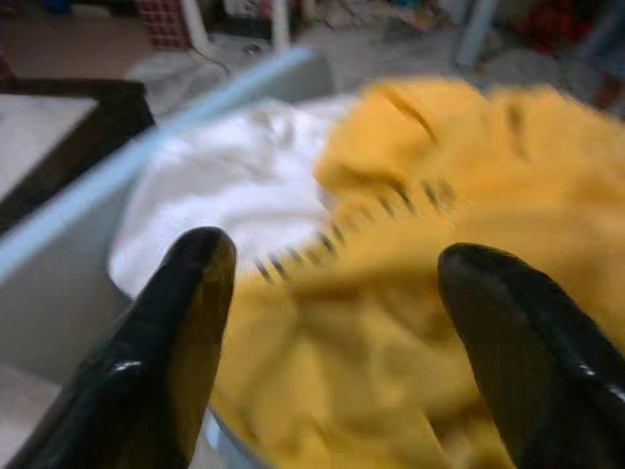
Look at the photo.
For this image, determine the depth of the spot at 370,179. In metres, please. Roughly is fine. 0.24 m
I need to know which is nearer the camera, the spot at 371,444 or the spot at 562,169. The spot at 371,444
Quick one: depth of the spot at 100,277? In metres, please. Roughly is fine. 0.28 m
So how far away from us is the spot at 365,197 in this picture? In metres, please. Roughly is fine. 0.24 m
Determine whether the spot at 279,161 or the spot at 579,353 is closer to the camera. The spot at 579,353
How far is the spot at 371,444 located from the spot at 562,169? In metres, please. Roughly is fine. 0.16 m
